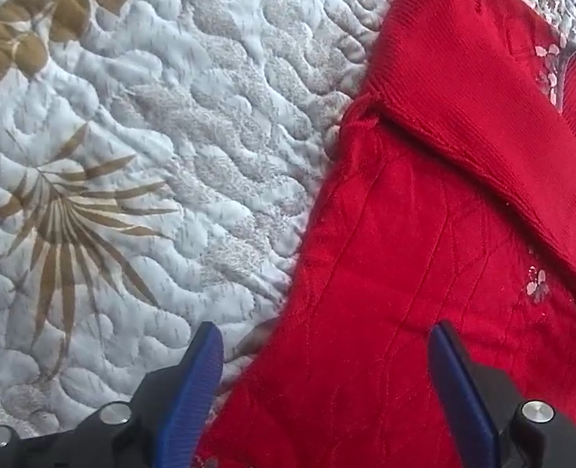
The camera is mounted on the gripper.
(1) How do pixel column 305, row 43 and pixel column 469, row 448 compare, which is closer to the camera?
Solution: Pixel column 469, row 448 is closer to the camera.
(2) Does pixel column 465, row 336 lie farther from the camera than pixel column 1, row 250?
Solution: yes
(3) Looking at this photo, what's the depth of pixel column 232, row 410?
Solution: The camera is 213mm from pixel column 232, row 410.
